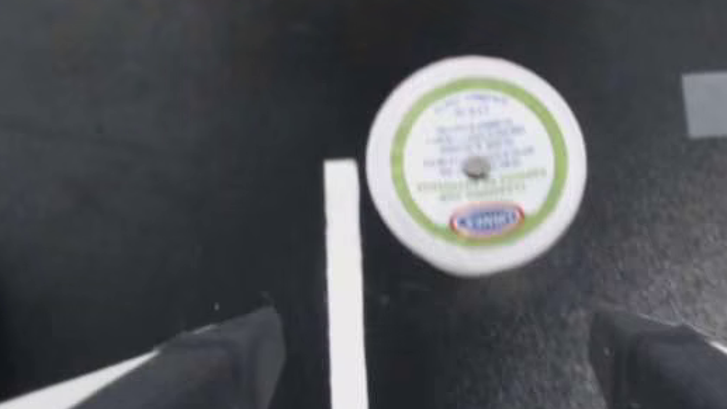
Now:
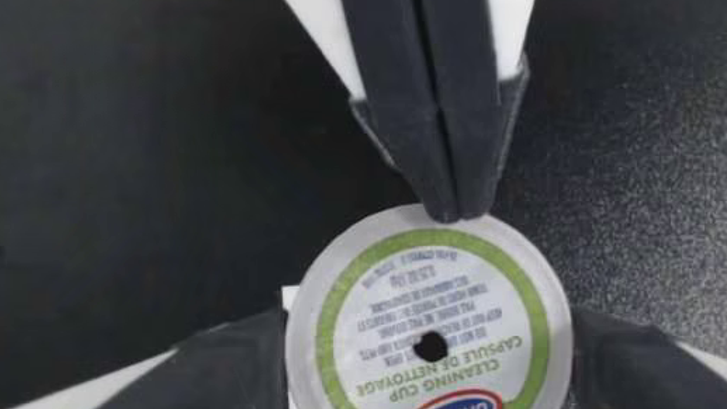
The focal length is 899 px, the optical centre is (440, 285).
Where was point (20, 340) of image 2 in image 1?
[107, 202]
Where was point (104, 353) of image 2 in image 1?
[176, 213]
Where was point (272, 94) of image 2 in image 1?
[319, 16]
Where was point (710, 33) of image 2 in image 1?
out of view
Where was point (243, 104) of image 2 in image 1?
[296, 23]
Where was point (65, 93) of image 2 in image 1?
[153, 11]
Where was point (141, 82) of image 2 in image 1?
[214, 4]
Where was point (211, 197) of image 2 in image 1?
[268, 93]
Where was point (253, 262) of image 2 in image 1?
[300, 144]
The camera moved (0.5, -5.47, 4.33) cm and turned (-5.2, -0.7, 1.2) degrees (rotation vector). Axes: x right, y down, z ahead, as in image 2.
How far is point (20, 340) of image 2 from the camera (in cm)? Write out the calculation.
Same point in image 1: (107, 202)
Lens distortion: small
Without the rotation = (107, 202) rotated by (5.2, 0.7, -1.2) degrees = (113, 126)
Parallax in y = 126 - 340 = -214 px
Pixels from centre = 126 - 285 = -159 px
Depth = (focal length * move down - pixels from centre * move ahead) / parallax = (899 * (-5.47) - (-159) * 4.33) / (-214) = (-4917.53 - (-688.47)) / (-214) = -4229.06 / (-214) = 19.8 cm
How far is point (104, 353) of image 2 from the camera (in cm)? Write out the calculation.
Same point in image 1: (176, 213)
Lens distortion: small
Without the rotation = (176, 213) rotated by (5.2, 0.7, -1.2) degrees = (183, 136)
Parallax in y = 136 - 353 = -217 px
Pixels from centre = 136 - 285 = -149 px
Depth = (focal length * move down - pixels from centre * move ahead) / parallax = (899 * (-5.47) - (-149) * 4.33) / (-217) = (-4917.53 - (-645.17)) / (-217) = -4272.36 / (-217) = 19.7 cm
